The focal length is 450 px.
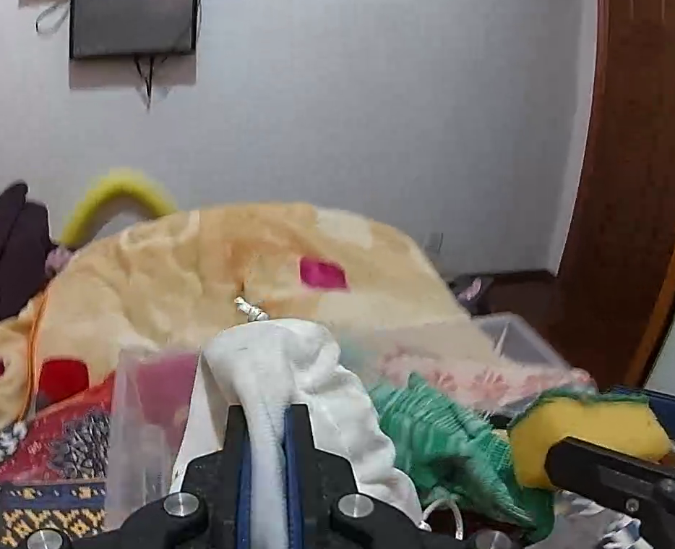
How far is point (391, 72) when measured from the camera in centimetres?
154.8

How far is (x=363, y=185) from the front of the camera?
66.85 inches

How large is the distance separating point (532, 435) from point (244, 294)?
0.58 metres

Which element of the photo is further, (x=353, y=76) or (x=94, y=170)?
(x=353, y=76)

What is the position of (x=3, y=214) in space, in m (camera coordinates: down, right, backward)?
(-0.132, -0.642, -0.684)

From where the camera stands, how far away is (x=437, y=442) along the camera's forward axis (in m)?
0.17

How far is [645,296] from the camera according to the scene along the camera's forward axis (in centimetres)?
170.6

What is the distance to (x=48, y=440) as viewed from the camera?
11.48 inches

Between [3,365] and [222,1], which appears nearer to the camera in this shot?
[3,365]

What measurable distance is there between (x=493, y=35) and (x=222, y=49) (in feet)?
3.78

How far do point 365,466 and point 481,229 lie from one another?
2044 millimetres

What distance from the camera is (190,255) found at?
0.71m

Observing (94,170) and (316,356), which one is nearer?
(316,356)

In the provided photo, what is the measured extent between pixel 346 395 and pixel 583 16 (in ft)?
8.31

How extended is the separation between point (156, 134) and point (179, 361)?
1303 mm

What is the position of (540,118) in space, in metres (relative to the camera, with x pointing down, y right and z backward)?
(-0.761, 1.008, -1.914)

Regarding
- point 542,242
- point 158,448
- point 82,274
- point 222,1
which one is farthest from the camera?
point 542,242

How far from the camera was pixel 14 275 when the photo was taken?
1.986 ft

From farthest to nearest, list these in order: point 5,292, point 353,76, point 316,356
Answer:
point 353,76, point 5,292, point 316,356

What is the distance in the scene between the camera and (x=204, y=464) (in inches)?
3.49

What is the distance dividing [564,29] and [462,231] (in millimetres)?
1210

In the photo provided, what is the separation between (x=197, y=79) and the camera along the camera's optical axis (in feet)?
4.26

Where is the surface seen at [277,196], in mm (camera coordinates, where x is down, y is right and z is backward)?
(-283, -211, -1580)
